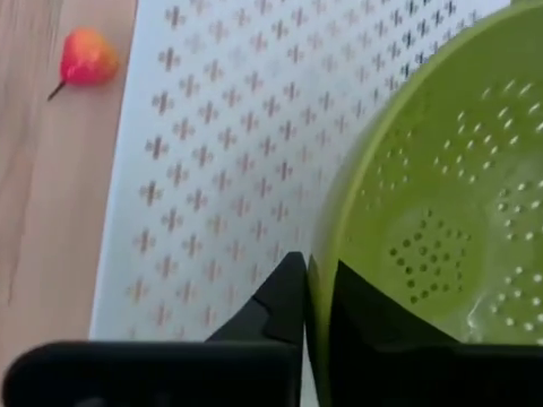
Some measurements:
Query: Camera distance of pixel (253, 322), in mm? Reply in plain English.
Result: Looking through the camera, pixel (253, 322) is about 65mm away.
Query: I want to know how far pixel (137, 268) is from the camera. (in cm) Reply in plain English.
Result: In camera coordinates, pixel (137, 268) has a depth of 11.7cm.
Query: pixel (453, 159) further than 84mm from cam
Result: Yes.
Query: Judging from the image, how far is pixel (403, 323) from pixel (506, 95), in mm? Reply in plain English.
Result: The segment joining pixel (403, 323) and pixel (506, 95) has a length of 104mm.
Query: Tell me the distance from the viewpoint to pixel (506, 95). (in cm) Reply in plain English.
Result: In camera coordinates, pixel (506, 95) has a depth of 12.7cm.
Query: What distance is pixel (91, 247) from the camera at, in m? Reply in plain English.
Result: From where the picture was taken, pixel (91, 247) is about 0.236m away.
